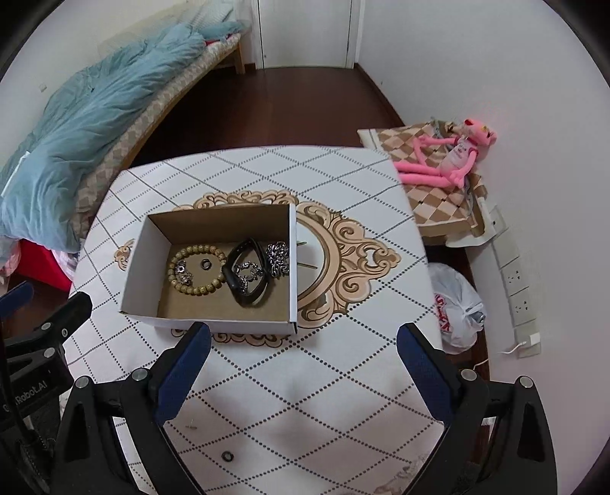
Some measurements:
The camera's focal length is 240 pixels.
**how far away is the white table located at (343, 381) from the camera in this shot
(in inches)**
8.6 inches

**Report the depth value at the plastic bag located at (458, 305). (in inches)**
20.8 inches

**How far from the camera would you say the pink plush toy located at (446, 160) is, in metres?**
0.602 metres

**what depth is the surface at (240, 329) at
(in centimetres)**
21.4 centimetres

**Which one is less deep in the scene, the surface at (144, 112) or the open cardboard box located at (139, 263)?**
the open cardboard box located at (139, 263)

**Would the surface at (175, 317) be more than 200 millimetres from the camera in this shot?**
yep

